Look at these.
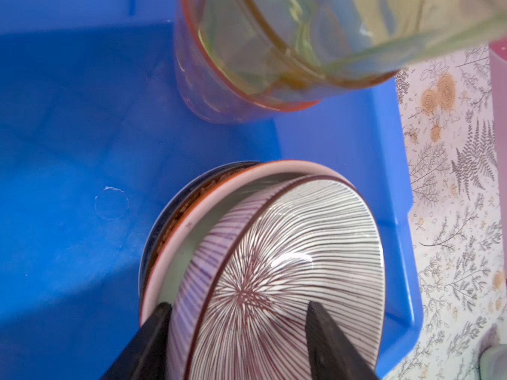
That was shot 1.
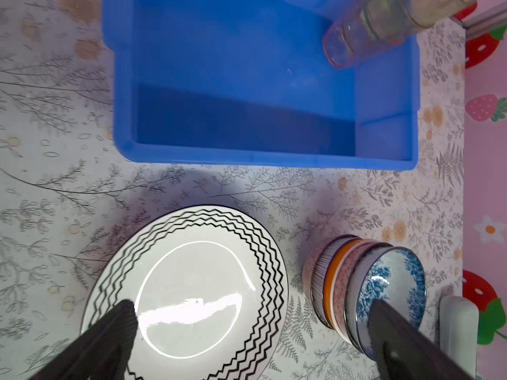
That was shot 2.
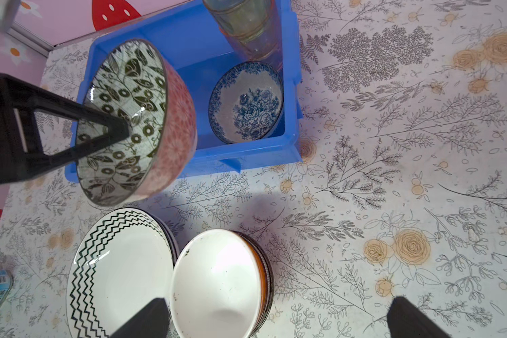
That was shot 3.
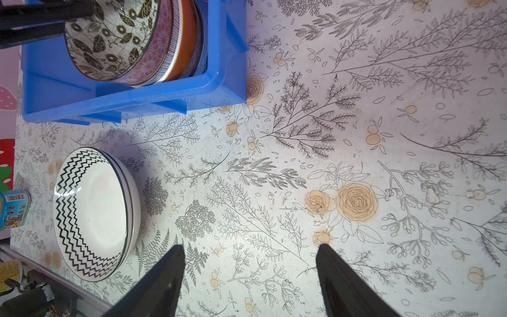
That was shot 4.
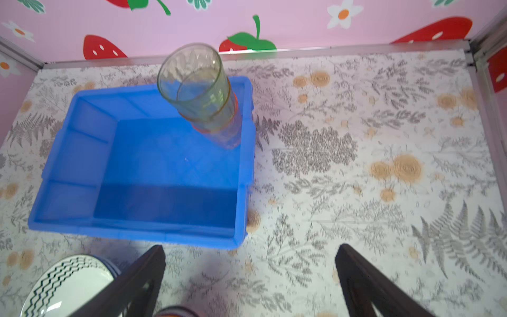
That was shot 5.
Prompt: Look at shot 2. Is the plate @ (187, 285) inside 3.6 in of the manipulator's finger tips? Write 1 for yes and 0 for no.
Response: 0

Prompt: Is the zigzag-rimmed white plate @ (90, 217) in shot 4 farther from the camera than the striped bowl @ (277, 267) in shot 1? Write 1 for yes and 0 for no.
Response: 1

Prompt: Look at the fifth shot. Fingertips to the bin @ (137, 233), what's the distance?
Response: 9 in

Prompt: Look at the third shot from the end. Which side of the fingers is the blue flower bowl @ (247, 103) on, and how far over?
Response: 2 in left

